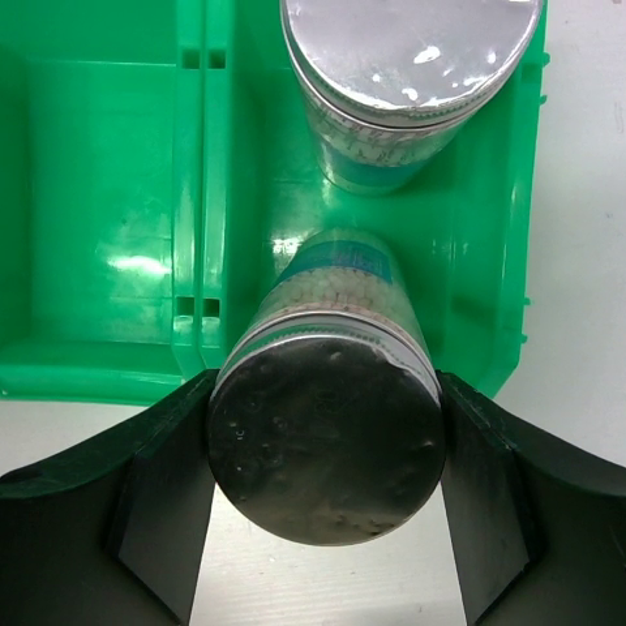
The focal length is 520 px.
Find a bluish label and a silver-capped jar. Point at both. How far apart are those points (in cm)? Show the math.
Bluish label: at (352, 254), depth ~ 17.6 cm
Silver-capped jar: at (326, 427), depth ~ 11.4 cm
Difference in the image plane ~ 4.6 cm
Depth difference = 17.6 - 11.4 = 6.2 cm
Straight-line distance = sqrt(difference in the image plane**2 + depth difference**2) = sqrt(4.6**2 + 6.2**2) = 7.7 cm
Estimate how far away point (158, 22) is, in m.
0.209
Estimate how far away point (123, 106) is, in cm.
25.7
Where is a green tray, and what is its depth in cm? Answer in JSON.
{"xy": [120, 185], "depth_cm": 26.2}
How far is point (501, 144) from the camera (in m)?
0.190
